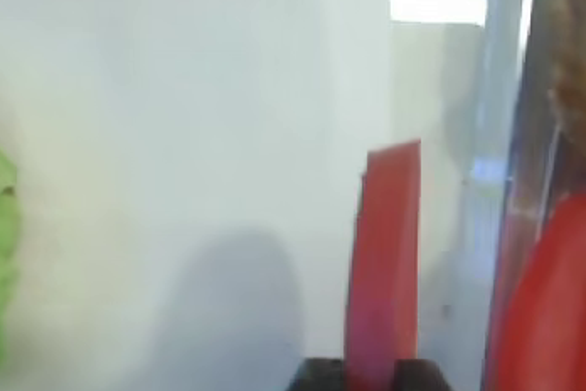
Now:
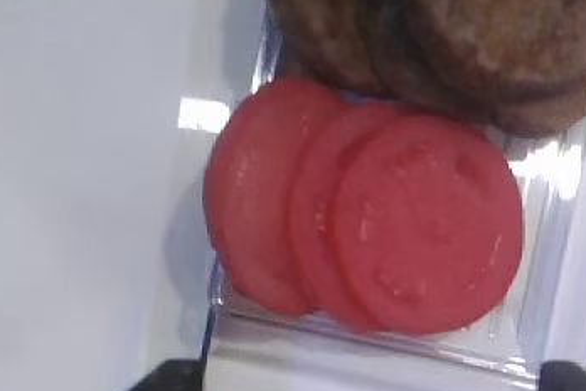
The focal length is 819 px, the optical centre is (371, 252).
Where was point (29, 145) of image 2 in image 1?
[214, 246]
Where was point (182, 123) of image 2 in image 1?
hidden
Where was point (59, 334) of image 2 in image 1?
out of view
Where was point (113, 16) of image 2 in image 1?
[303, 74]
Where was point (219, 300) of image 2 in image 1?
out of view
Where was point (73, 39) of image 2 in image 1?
[256, 108]
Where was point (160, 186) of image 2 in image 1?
hidden
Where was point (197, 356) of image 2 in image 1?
out of view
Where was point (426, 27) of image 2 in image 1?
out of view
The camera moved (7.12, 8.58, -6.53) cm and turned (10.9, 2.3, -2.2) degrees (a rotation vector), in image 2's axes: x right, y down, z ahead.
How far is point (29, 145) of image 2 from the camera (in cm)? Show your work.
Match in image 1: (214, 246)
Lens distortion: small
With the camera's turn undone = (214, 246) rotated by (-10.9, -2.3, 2.2) degrees = (174, 397)
Shift in y = 397 - 145 = 252 px
Pixels from centre = 397 - 252 = 145 px
Depth = (focal length * move down - pixels from centre * move ahead) / shift = (819 * 8.58 - 145 * (-6.53)) / 252 = (7027.02 - (-946.85)) / 252 = 7973.87 / 252 = 31.6 cm
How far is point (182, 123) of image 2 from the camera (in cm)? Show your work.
Match in image 1: hidden, so can't triangulate
Depth by eye: about 32.1 cm
